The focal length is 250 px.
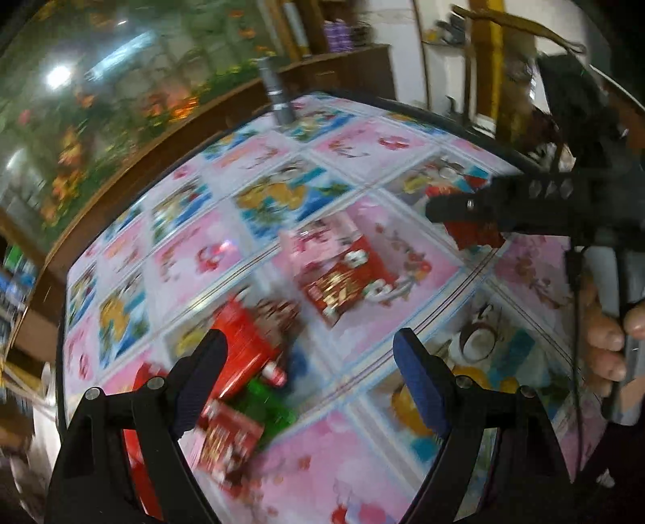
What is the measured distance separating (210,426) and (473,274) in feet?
0.787

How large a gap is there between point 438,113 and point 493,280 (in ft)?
4.419

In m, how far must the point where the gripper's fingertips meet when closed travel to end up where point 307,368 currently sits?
0.065

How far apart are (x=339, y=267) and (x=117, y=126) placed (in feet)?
4.261

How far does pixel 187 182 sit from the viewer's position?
420mm

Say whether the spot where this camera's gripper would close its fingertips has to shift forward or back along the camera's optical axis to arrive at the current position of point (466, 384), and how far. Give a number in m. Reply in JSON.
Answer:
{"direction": "back", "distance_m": 0.064}

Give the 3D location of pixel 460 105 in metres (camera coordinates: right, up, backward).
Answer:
(0.841, 0.890, -0.991)

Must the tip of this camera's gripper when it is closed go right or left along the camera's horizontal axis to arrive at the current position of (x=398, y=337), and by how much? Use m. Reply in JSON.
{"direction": "right", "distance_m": 0.041}

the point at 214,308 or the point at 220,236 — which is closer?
the point at 214,308

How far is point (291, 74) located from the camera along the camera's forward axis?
1.062m

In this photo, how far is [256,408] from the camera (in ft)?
0.494

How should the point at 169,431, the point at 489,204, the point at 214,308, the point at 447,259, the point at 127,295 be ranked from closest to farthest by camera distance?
the point at 169,431
the point at 489,204
the point at 447,259
the point at 214,308
the point at 127,295

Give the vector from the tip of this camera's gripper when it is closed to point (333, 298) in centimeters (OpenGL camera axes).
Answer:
(1.7, 1.0, -4.9)

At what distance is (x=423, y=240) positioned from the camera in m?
0.212

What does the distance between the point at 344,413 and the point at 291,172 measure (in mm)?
299

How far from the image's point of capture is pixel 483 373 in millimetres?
134

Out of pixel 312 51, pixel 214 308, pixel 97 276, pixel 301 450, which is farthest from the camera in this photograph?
pixel 312 51

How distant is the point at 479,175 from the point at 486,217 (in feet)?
0.593

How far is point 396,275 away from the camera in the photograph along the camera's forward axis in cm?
20.1

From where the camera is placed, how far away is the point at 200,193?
37.9cm

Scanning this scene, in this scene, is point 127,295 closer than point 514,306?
No

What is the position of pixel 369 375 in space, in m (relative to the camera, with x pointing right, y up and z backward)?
(0.043, -0.079, -0.162)

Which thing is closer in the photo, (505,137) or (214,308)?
(214,308)

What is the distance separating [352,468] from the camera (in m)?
0.124

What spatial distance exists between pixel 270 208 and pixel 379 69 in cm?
149.8

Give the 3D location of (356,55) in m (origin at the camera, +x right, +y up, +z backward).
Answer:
(0.266, 1.185, -1.025)

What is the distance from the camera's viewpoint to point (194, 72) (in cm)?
86.0
